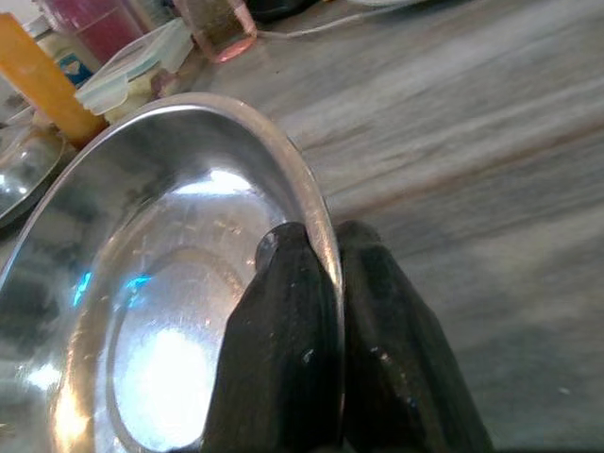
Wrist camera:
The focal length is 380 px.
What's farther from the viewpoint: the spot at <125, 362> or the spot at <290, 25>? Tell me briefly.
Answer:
The spot at <290, 25>, I'd say.
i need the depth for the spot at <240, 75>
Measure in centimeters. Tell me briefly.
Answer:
Estimated at 33.1 centimetres.
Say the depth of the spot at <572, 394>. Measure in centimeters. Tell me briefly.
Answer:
Around 8.6 centimetres.
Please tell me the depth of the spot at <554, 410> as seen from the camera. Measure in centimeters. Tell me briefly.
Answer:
Estimated at 8.6 centimetres.
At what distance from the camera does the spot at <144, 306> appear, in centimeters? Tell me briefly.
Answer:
16.0 centimetres from the camera.
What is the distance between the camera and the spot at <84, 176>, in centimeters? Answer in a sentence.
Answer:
I'd say 16.3 centimetres.
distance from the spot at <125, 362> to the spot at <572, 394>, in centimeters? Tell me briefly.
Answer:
Somewhere around 14.8 centimetres.
